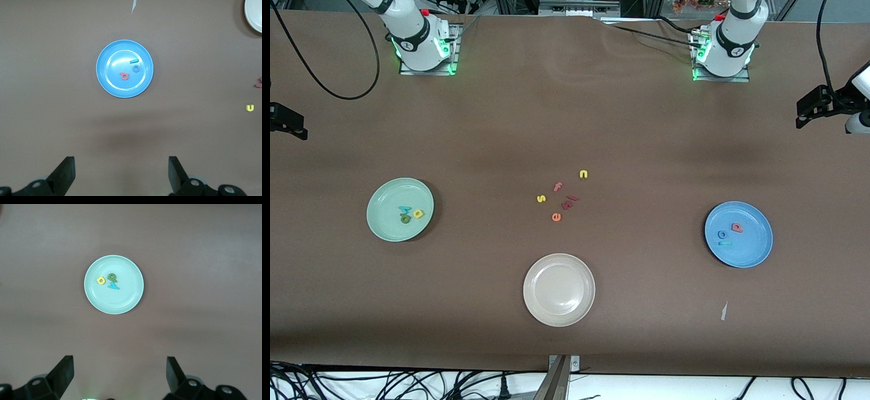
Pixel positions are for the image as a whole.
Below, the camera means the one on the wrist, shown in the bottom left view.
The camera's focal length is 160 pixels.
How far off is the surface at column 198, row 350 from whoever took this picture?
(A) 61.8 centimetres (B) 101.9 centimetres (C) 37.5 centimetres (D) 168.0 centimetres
(A)
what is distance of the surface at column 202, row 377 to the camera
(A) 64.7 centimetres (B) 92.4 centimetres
(A)
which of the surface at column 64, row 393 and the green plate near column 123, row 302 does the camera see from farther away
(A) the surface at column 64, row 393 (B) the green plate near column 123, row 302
(A)
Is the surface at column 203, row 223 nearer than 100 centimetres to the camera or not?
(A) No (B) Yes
(B)
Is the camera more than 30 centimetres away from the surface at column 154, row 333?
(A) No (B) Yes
(B)
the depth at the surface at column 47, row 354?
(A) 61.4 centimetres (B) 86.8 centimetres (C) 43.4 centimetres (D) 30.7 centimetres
(A)
